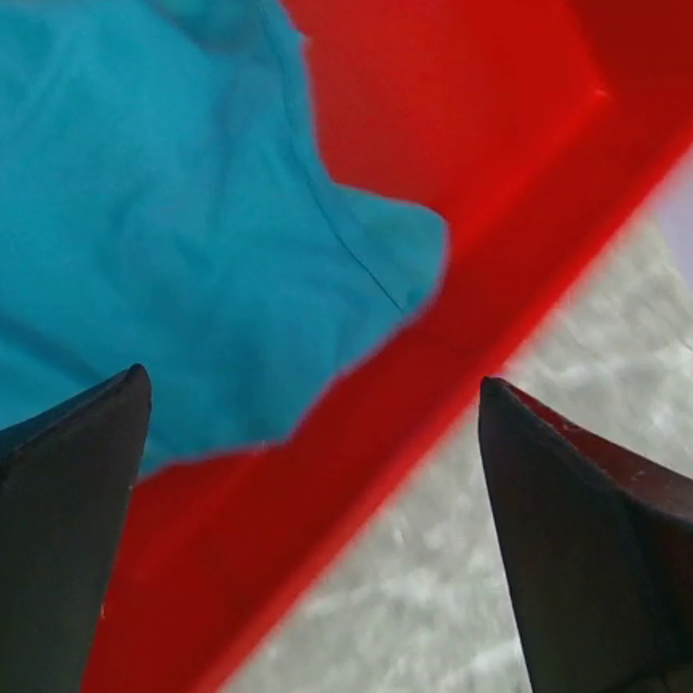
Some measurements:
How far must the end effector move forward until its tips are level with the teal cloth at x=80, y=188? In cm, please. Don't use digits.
Nine centimetres.
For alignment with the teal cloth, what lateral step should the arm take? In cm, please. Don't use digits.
Nine centimetres to the left.
